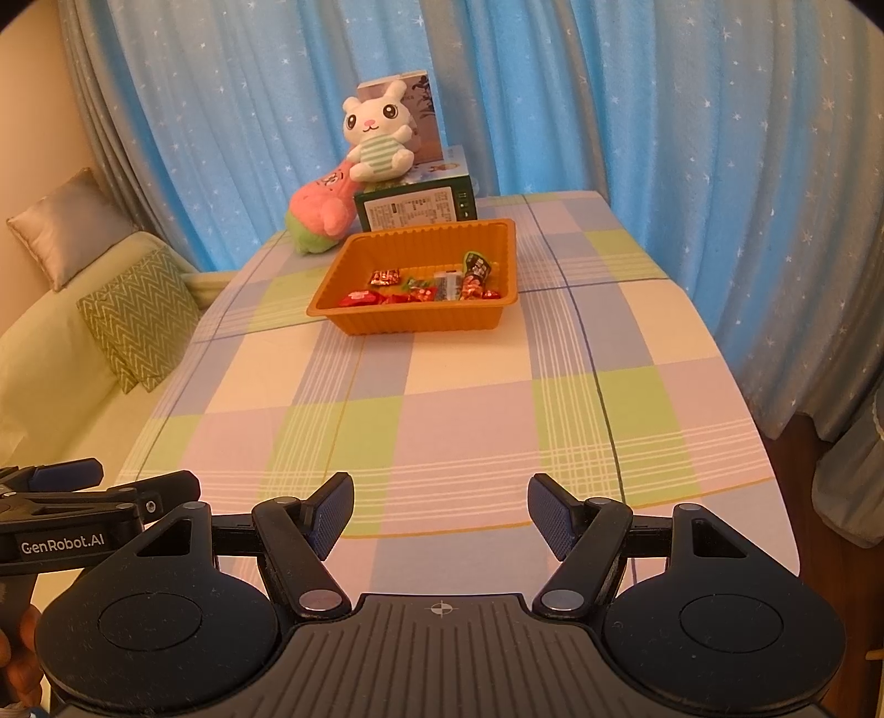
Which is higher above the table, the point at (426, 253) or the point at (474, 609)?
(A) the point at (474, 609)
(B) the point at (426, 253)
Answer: (A) the point at (474, 609)
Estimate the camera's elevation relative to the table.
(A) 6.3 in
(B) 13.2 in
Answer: (B) 13.2 in
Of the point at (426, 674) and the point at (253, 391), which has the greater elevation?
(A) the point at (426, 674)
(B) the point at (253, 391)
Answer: (A) the point at (426, 674)
